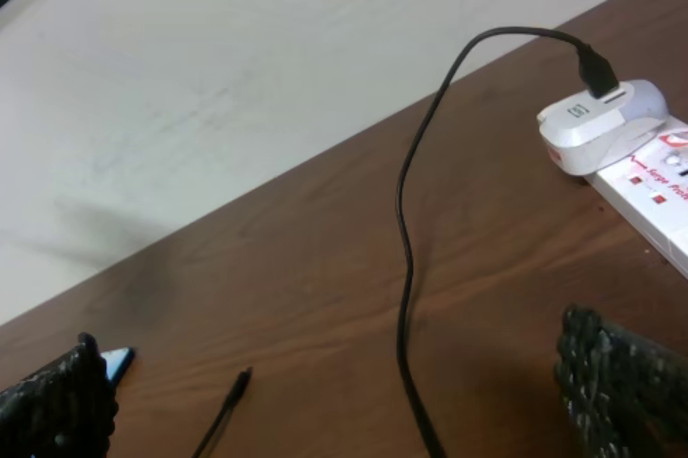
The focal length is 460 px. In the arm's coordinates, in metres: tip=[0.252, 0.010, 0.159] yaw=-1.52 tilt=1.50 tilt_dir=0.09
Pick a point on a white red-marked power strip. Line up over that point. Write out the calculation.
White red-marked power strip: pixel (684, 186)
Where the gripper would land: below the picture
Offset right in the picture ≈ 0.154 m
Offset up in the picture ≈ 0.154 m
Picture right, in the arm's axes = (cos(yaw), sin(yaw)) = (cos(-1.52), sin(-1.52)) = (0.051, -0.999)
Picture up, in the arm's axes = (-sin(yaw), cos(yaw)) = (0.999, 0.051)
Move = offset right * picture right + offset up * picture up = 0.154 * (0.051, -0.999) + 0.154 * (0.999, 0.051) = (0.162, -0.146) m
New position = tip + move = (0.252, 0.010) + (0.162, -0.146) = (0.414, -0.136) m
Length of the move = sqrt(0.162^2 + (-0.146)^2) = 0.218 m
Lined up before moving (within 0.02 m)? 0.218 >= 0.02, so no
